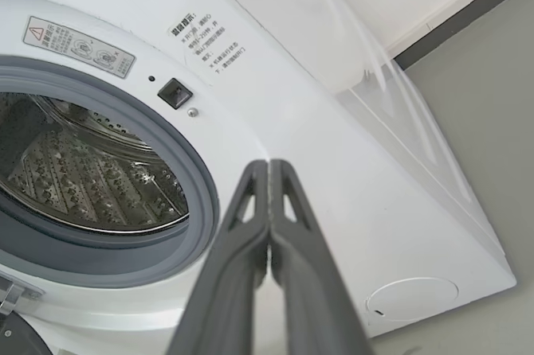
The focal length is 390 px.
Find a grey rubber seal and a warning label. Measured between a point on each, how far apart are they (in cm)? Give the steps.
Grey rubber seal: at (62, 254), depth ~ 53.6 cm
Warning label: at (48, 35), depth ~ 30.0 cm
Difference across the image ~ 25.7 cm
Depth difference = 53.6 - 30.0 = 23.6 cm
Total distance = sqrt(difference across the image**2 + depth difference**2) = sqrt(25.7**2 + 23.6**2) = 34.9 cm
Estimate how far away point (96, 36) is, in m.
0.299
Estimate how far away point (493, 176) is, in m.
0.619
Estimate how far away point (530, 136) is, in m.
0.610
